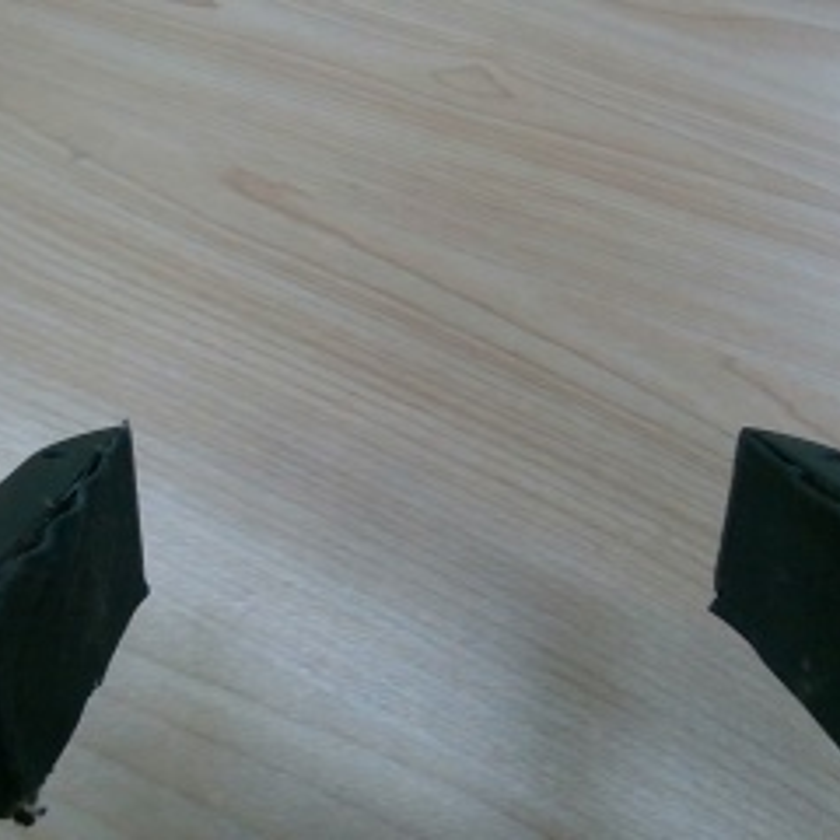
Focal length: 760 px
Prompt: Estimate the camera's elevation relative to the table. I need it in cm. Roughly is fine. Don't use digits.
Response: Thirteen centimetres.

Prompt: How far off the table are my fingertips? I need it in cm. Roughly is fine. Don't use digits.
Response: Three centimetres.

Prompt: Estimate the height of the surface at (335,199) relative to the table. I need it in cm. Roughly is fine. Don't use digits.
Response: Zero centimetres.

